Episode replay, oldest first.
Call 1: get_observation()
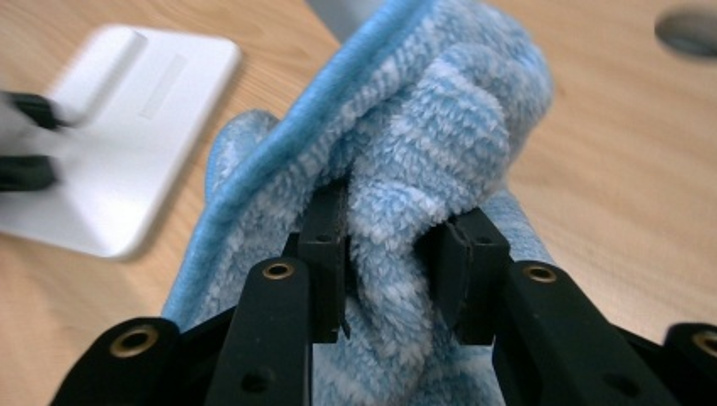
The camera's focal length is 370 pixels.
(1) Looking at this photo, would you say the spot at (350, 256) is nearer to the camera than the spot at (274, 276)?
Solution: no
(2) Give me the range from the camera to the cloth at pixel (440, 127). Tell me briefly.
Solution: About 8.7 cm.
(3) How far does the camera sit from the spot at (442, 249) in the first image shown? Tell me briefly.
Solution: Estimated at 8.7 cm.
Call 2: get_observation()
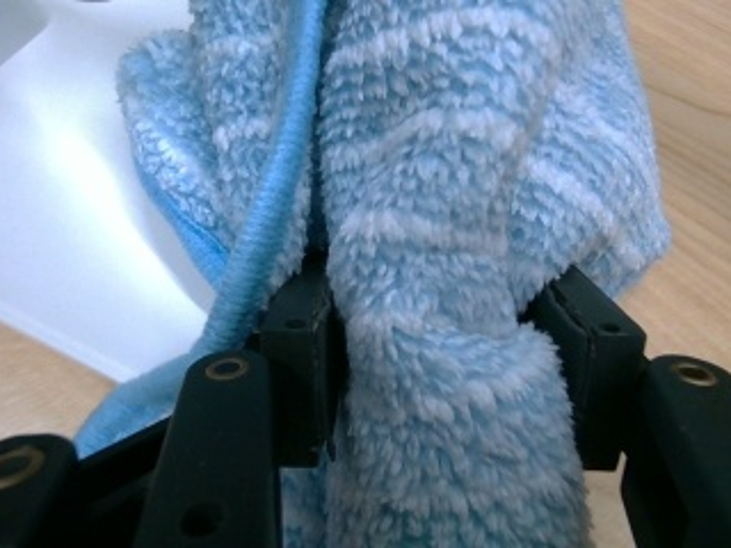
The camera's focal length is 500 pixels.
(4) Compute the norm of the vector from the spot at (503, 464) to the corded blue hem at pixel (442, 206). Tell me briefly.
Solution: 3.6 cm or so.
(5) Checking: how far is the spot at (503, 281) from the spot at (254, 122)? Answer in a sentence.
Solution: The distance is about 5.0 cm.
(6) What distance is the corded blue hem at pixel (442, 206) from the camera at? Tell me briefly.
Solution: 7.3 cm, roughly.
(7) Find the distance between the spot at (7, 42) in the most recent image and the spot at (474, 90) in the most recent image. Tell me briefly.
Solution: Around 13.6 cm.
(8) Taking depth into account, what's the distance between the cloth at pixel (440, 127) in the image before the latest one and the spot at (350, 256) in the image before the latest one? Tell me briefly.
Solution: Roughly 3.8 cm in a straight line.
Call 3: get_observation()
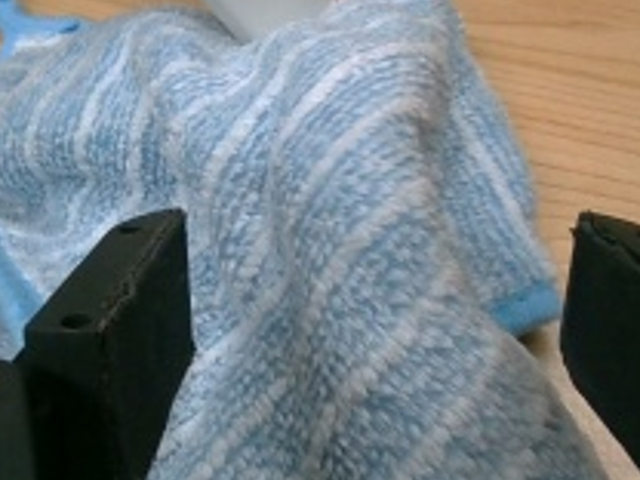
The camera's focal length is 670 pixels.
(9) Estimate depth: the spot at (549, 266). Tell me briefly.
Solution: 14.0 cm, roughly.
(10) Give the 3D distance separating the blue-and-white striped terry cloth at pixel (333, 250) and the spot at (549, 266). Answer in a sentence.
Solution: My estimate is 5.4 cm.
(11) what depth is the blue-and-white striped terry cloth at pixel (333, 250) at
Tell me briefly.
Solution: Estimated at 11.3 cm.
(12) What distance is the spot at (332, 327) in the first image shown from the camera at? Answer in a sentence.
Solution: I'd estimate 7.8 cm.
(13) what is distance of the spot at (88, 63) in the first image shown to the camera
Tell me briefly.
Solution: Roughly 28.3 cm.
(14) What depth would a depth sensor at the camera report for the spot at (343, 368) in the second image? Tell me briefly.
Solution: Depth: 8.0 cm.
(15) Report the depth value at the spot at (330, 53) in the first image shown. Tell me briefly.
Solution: Roughly 26.2 cm from the viewpoint.
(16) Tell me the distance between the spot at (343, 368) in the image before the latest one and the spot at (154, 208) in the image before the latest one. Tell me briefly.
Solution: Best guess: 7.1 cm.
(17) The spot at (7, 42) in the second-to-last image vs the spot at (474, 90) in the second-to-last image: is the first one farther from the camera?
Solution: yes
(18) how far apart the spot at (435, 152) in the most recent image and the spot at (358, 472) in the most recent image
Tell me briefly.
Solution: Approximately 6.7 cm.
